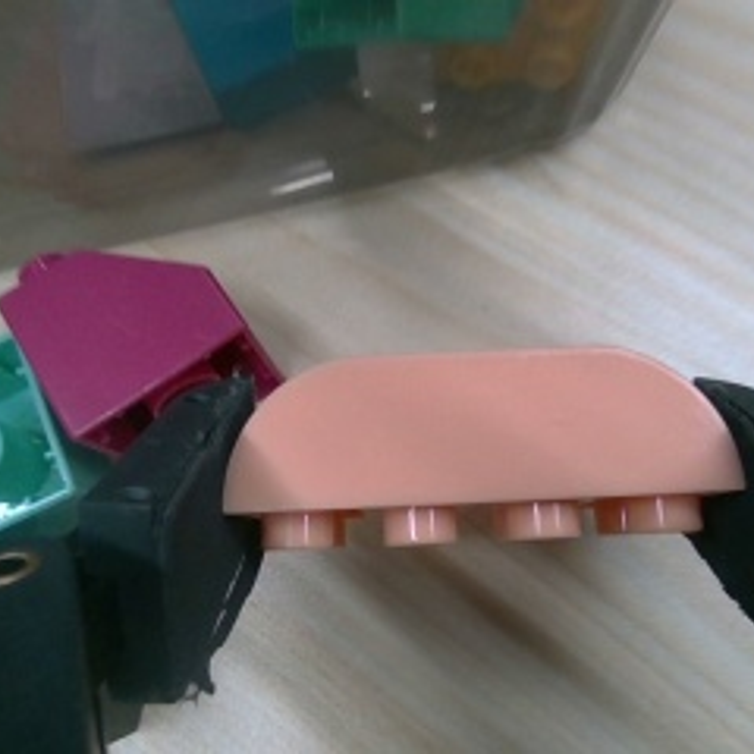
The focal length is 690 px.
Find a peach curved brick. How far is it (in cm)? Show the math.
Position in the image: (403, 435)
Edges: (234, 456), (727, 435)
Span in pixels = √((727 - 234)² + (456 - 435)²) = 493 px
True span ≈ 5.4 cm
Depth = focal length · true span / span in pixels = 690 · 5.4 / 493 = 7.6 cm
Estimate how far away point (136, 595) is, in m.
0.064
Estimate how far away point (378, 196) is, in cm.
15.0
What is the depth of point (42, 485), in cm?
11.7
